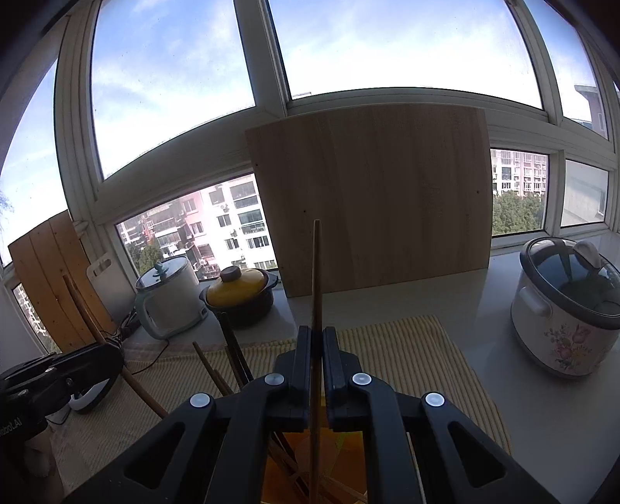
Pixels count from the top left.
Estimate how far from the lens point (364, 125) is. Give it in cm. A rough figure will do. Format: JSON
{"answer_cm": 41}
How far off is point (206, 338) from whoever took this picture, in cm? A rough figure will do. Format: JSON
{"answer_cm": 51}
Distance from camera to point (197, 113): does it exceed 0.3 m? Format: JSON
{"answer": true}
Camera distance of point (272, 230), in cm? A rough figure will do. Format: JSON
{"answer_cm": 53}
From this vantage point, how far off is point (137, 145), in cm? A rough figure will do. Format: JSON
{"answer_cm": 48}
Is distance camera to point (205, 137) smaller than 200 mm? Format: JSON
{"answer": false}
